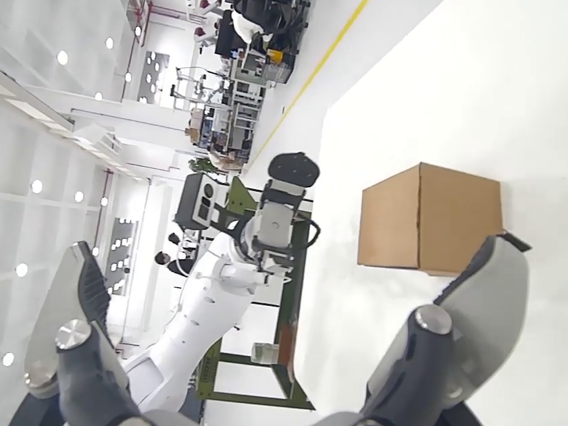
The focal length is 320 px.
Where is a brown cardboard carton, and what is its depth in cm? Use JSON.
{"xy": [428, 217], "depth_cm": 23.9}
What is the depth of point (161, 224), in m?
6.029
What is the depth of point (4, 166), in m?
4.264
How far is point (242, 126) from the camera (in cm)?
498.3
